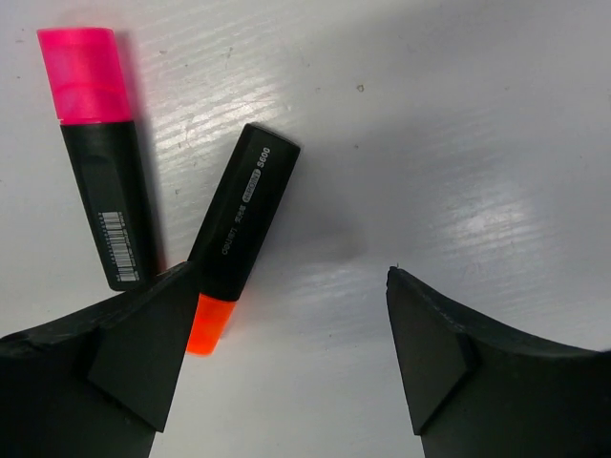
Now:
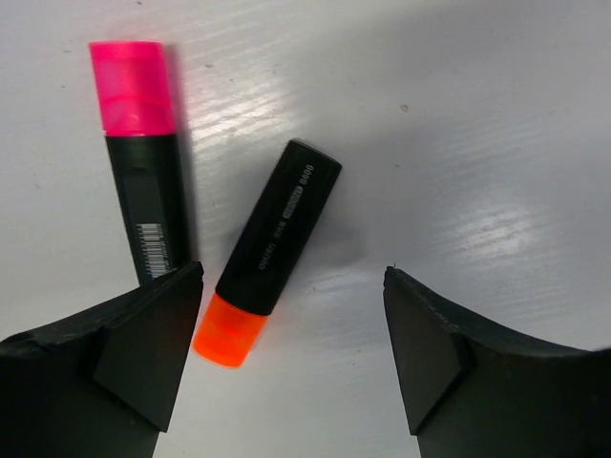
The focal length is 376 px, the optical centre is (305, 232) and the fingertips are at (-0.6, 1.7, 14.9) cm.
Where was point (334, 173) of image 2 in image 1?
[293, 155]
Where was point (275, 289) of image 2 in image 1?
[241, 274]
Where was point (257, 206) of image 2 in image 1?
[217, 192]
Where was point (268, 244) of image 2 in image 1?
[230, 229]
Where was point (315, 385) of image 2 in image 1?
[289, 371]
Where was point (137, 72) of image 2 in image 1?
[89, 59]
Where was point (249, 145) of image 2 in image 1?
[208, 131]
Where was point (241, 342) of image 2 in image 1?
[210, 329]
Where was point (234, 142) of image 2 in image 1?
[193, 129]
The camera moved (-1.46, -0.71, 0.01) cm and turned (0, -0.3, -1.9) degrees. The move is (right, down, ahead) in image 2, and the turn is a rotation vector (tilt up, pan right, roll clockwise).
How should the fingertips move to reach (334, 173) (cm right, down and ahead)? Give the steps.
In image 1: (293, 155)
Lens distortion: small
Without the rotation = (293, 155) rotated by (0, 0.3, 1.9) degrees = (298, 155)
Disparity in x = 298 - 334 = -36 px
Pixels from centre = 298 - 305 = -7 px
Depth = (focal length × move right - pixels from centre × move ahead) / disparity = (376 × (-1.46) - (-7) × 0.01) / (-36) = (-548.96 - (-0.07)) / (-36) = -548.89 / (-36) = 15.2 cm
Right of the camera = (x - centre x) × depth / focal length = (334 - 305) × 15.2 / 376 = 1.2 cm
Down from the camera = (y - centre y) × depth / focal length = (173 - 232) × 15.2 / 376 = -2.4 cm
Offset = (right, down, depth) - fingertips = (1.2, -2.4, 15.2) - (-0.6, 1.7, 14.9) = (1.8, -4.1, 0.3) cm
Is that point where the fingertips would close? no
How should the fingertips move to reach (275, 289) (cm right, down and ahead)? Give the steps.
In image 1: (241, 274)
Lens distortion: small
Without the rotation = (241, 274) rotated by (0, 0.3, 1.9) degrees = (242, 272)
Disparity in x = 242 - 275 = -33 px
Pixels from centre = 242 - 305 = -63 px
Depth = (focal length × move right - pixels from centre × move ahead) / disparity = (376 × (-1.46) - (-63) × 0.01) / (-33) = (-548.96 - (-0.63)) / (-33) = -548.33 / (-33) = 16.6 cm
Right of the camera = (x - centre x) × depth / focal length = (275 - 305) × 16.6 / 376 = -1.3 cm
Down from the camera = (y - centre y) × depth / focal length = (289 - 232) × 16.6 / 376 = 2.5 cm
Offset = (right, down, depth) - fingertips = (-1.3, 2.5, 16.6) - (-0.6, 1.7, 14.9) = (-0.7, 0.8, 1.7) cm
Is that point where the fingertips would close? no
